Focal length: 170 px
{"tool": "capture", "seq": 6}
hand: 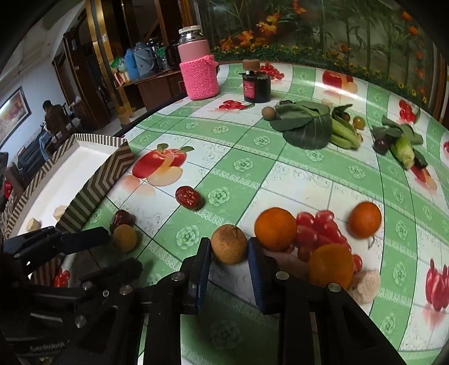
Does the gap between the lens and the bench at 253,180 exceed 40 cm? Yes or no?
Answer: no
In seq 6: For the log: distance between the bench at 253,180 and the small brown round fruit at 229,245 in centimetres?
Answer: 8.5 cm
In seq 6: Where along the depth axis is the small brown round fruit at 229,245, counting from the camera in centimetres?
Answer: 10.7 cm
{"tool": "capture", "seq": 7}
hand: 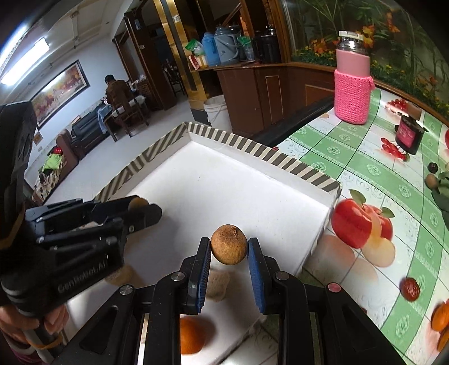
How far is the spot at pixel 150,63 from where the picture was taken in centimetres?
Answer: 231.8 cm
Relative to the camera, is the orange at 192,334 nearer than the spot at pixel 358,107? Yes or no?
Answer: yes
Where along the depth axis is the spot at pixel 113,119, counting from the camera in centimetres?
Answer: 257.0 cm
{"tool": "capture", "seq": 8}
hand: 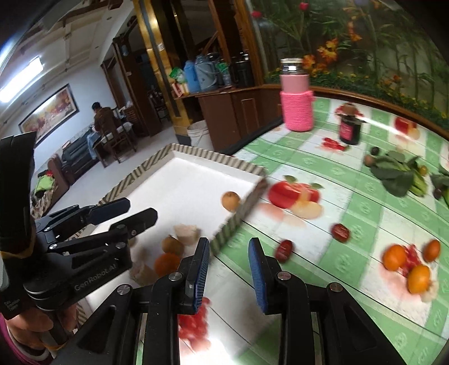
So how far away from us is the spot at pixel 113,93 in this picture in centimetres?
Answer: 315.0 cm
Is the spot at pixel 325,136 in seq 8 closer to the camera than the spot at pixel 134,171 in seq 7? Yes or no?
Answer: no
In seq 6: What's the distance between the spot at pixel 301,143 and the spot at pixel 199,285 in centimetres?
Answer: 19.9 cm
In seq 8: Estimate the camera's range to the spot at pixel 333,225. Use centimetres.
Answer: 17.9 cm
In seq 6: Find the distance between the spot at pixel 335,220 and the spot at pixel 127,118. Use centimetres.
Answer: 235.3 cm
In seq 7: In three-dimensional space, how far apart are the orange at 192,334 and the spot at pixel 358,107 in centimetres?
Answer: 39.7 cm
